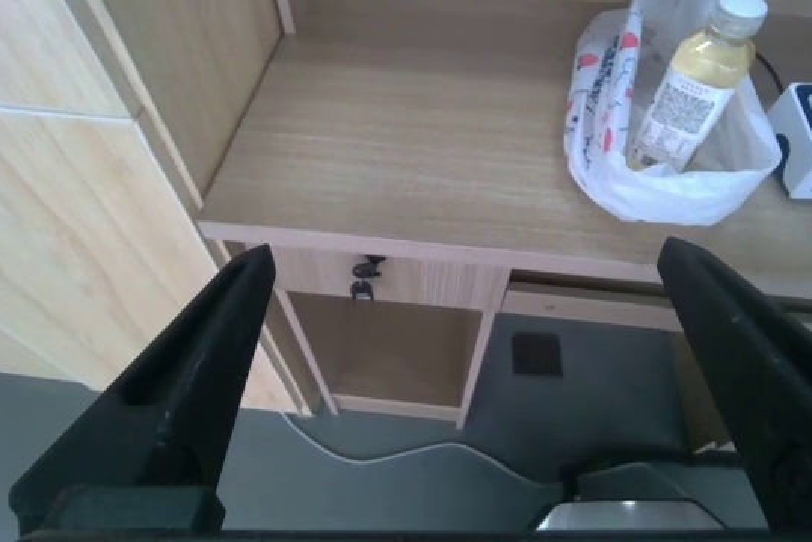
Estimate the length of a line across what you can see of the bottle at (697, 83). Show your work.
Physical size ≈ 5.8 cm
Opposite edges: (667, 69), (728, 99)
Size in pixels = √((728 - 667)² + (99 - 69)²) = 68 px
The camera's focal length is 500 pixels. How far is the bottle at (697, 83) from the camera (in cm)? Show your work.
Depth = focal length · physical size / size in pixels = 500 · 5.8 / 68 = 42.6 cm
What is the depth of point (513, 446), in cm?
107.6
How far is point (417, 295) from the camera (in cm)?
59.2
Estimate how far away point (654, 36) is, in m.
0.639
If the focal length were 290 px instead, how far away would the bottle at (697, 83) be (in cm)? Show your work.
Depth = focal length · physical size / size in pixels = 290 · 5.8 / 68 = 24.7 cm
